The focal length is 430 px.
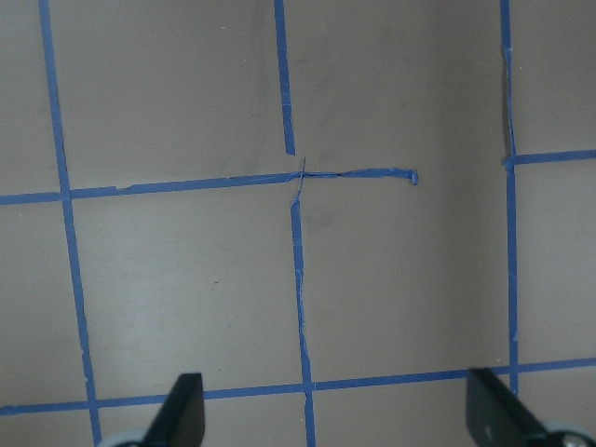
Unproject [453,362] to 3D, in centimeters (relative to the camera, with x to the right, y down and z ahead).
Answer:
(17.7, 16.1, 50.0)

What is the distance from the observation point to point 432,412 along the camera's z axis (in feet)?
1.66

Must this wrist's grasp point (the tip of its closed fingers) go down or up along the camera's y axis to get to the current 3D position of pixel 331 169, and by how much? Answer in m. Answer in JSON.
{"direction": "up", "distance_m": 0.116}

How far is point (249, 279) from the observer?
1.589ft

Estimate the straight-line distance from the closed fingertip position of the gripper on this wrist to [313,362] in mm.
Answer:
352

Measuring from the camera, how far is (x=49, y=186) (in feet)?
1.53

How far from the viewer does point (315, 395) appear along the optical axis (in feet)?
1.64

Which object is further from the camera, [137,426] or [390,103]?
[137,426]

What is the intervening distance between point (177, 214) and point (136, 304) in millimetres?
112

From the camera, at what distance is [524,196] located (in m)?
0.48

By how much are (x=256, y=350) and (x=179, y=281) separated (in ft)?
0.39

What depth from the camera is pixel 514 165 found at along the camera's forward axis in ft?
1.56

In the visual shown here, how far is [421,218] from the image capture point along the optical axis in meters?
0.48

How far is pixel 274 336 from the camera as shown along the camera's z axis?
0.49 metres

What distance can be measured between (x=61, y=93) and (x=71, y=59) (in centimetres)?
3.7

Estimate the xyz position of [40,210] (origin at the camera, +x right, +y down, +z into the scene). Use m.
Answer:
(-0.282, -0.014, 0.469)

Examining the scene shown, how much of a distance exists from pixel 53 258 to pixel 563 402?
609 millimetres

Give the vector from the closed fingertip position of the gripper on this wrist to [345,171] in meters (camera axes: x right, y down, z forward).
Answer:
(0.038, -0.114, 0.312)

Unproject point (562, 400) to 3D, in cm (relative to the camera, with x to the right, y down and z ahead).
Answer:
(30.9, 20.9, 50.8)

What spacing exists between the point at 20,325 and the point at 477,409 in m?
0.51

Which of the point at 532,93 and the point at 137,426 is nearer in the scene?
the point at 532,93

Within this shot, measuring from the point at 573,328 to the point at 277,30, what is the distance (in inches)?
18.51

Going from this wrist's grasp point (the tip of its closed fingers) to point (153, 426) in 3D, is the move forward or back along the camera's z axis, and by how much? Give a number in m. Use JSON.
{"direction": "back", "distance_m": 0.047}

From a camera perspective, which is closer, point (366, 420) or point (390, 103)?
point (390, 103)

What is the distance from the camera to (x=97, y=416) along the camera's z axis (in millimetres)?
500
